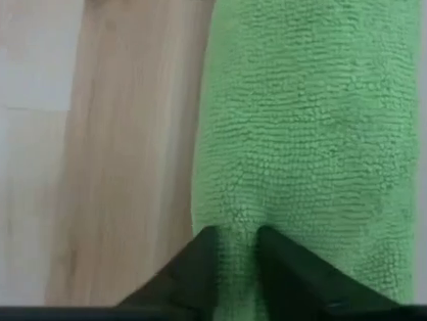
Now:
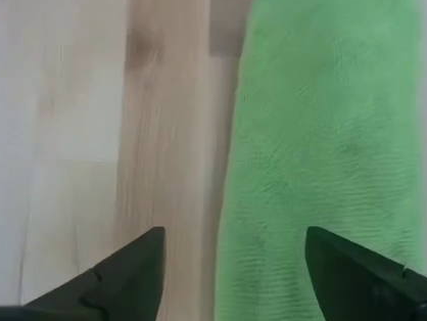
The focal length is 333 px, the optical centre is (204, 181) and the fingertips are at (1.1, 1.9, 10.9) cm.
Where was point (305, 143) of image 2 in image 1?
[285, 113]
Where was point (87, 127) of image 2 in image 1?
[35, 70]
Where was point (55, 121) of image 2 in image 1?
out of view
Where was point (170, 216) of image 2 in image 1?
[125, 183]
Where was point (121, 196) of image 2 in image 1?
[68, 155]
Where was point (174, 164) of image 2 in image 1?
[133, 121]
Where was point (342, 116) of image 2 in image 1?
[330, 81]
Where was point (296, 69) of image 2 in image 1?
[282, 17]
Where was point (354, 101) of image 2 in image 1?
[345, 64]
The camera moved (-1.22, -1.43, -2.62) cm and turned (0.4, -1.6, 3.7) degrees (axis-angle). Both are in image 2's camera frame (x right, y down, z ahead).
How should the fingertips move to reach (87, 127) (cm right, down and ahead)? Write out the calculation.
Match in image 1: (35, 70)
Lens distortion: small
With the camera's turn undone = (35, 70) rotated by (-0.4, 1.6, -3.7) degrees = (40, 85)
Shift in x = 40 - 87 = -47 px
Pixels from centre = 40 - 204 = -164 px
Depth = (focal length * move right - pixels from centre * move ahead) / shift = (333 * (-1.22) - (-164) * (-2.62)) / (-47) = (-406.26 - 429.68) / (-47) = -835.94 / (-47) = 17.8 cm
Right of the camera = (x - centre x) * depth / focal length = (87 - 204) * 17.8 / 333 = -6.3 cm
Down from the camera = (y - centre y) * depth / focal length = (127 - 181) * 17.8 / 333 = -2.9 cm
From the fingertips = (right, down, depth) - fingertips = (-6.3, -2.9, 17.8) - (1.1, 1.9, 10.9) = (-7.4, -4.8, 6.9) cm
If I closed now, would that point be between the fingertips? no
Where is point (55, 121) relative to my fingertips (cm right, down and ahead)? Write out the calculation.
Match in image 1: out of view, so can't triangulate
Depth: about 17.0 cm
Right of the camera = (x - centre x) * depth / focal length = (55 - 204) * 17.0 / 333 = -7.6 cm
Down from the camera = (y - centre y) * depth / focal length = (121 - 181) * 17.0 / 333 = -3.1 cm
From the fingertips = (right, down, depth) - fingertips = (-7.6, -3.1, 17.0) - (1.1, 1.9, 10.9) = (-8.7, -5.0, 6.1) cm
If I closed now, would that point be between the fingertips? no
